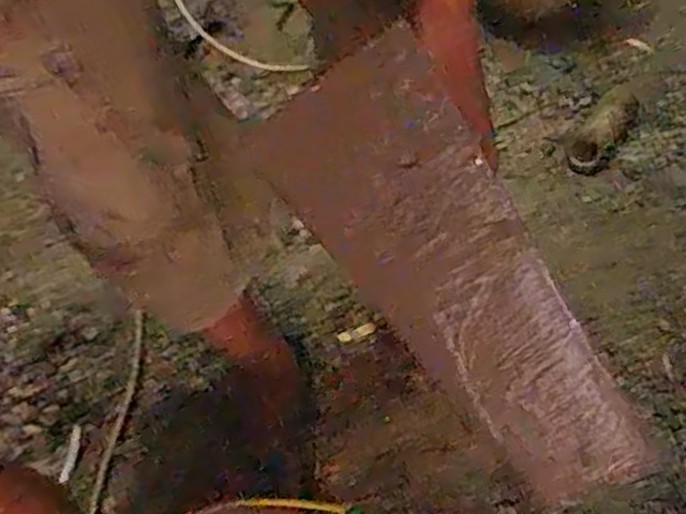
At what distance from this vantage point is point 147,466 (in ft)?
3.02

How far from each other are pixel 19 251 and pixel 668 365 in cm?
94.6

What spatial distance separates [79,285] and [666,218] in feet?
2.87

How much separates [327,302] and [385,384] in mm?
157

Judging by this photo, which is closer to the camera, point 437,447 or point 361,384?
point 437,447

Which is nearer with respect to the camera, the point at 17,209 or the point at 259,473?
the point at 259,473

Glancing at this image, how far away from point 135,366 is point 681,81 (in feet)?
3.13

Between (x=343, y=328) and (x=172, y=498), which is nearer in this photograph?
(x=172, y=498)

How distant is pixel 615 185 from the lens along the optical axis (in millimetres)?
1060

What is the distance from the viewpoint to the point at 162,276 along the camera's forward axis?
1055mm

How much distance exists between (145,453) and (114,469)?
39 millimetres

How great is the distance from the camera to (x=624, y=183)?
1.06 meters

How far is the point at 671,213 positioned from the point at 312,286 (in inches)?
22.16

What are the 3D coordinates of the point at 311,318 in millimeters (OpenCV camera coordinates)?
(-42, 88, 1012)

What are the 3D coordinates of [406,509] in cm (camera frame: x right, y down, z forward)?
(7.6, 30.2, 82.1)

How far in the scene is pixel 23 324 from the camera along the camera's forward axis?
107.2cm

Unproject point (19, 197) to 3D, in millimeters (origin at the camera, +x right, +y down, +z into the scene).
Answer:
(-469, -83, 1151)

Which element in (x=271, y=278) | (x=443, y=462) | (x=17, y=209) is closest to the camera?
(x=443, y=462)

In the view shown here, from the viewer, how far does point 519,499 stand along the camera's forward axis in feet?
2.60

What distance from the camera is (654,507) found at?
770 millimetres

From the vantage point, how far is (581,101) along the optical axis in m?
1.17

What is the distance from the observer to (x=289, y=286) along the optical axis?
1040mm

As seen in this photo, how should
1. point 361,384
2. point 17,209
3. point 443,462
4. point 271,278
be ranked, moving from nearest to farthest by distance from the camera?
point 443,462 < point 361,384 < point 271,278 < point 17,209
